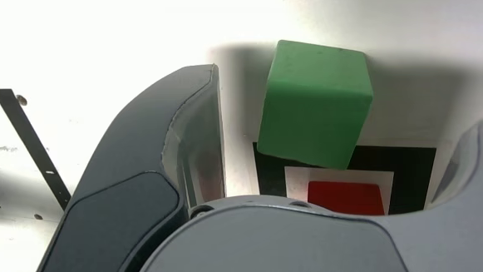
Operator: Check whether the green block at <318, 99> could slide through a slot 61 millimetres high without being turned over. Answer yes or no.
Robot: Yes
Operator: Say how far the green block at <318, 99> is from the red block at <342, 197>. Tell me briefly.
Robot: Estimated: 89 millimetres.
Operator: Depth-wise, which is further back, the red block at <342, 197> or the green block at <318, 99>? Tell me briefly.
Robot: That's the red block.
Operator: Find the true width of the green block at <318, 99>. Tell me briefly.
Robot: Around 39 millimetres across.
